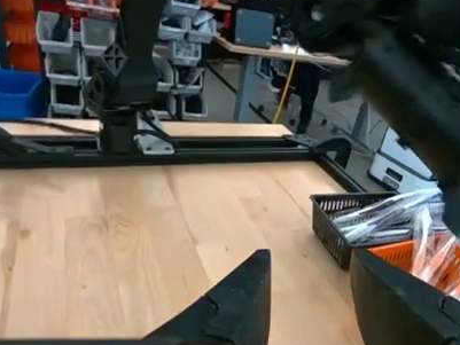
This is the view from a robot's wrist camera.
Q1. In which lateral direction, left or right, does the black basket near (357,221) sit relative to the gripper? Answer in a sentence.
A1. For alignment with the black basket near (357,221), the direction of travel is right.

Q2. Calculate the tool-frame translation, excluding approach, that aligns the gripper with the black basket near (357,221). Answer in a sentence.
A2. The in-plane displacement from the gripper axis to the black basket near (357,221) amounts to 0.106 metres to the right and 0.155 metres down.

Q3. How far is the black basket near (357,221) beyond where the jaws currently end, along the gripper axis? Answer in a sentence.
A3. The approach depth from the fingertips to the black basket near (357,221) is about 0.378 metres.

